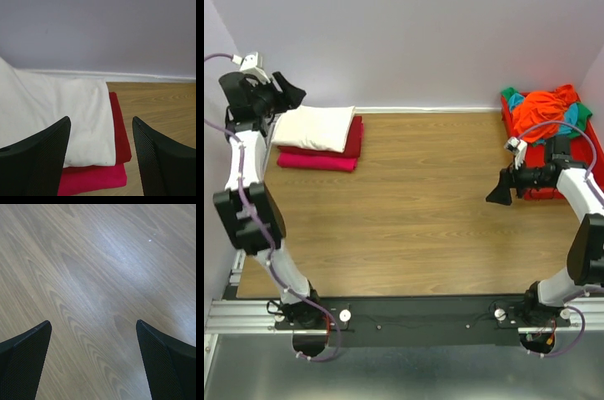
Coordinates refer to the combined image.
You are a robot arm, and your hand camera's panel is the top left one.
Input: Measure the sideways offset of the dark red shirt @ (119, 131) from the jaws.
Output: right: 4 cm
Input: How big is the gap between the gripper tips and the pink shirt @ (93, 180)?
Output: 25 cm
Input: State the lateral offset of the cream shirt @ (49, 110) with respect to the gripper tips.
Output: left: 11 cm
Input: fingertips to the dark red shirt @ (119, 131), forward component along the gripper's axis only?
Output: 11 cm
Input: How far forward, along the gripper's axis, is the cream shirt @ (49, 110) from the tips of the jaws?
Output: 11 cm
